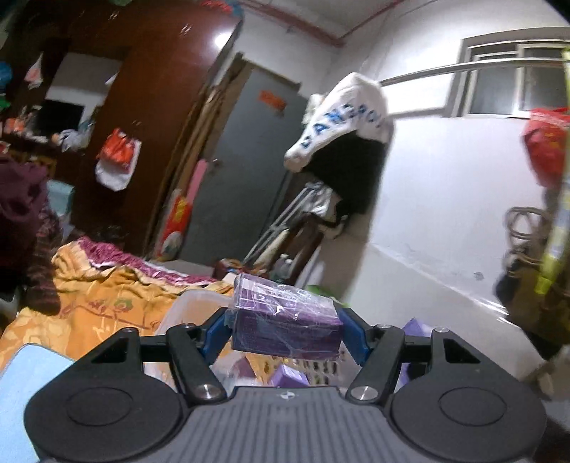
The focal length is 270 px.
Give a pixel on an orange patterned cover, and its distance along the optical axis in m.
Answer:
(96, 303), 0.659 m

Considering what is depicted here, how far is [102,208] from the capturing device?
1.851 meters

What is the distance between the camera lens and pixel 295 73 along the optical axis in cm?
243.5

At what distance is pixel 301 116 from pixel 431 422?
2.783 metres

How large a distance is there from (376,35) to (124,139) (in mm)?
2350

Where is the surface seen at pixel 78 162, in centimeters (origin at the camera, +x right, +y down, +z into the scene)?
(-178.2, -78.0, 167.7)

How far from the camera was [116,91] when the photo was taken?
1.573 m

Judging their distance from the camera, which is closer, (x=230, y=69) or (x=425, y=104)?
(x=425, y=104)

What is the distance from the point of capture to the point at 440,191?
886 millimetres

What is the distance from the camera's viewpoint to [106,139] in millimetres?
1688

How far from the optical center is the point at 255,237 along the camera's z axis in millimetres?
2712

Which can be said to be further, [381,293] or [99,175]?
[99,175]

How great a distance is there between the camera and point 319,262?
155.2cm

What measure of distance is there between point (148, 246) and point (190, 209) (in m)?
0.524

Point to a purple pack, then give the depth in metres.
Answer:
(285, 320), 0.125 metres

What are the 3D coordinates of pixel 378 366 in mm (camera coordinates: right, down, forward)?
(28, 34, 71)

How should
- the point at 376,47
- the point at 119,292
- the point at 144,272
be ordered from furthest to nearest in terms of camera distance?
the point at 376,47, the point at 144,272, the point at 119,292

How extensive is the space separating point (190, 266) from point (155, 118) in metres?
1.394

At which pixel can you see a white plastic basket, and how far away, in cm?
(185, 306), 28.0 cm

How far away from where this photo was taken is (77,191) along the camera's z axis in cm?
172.2
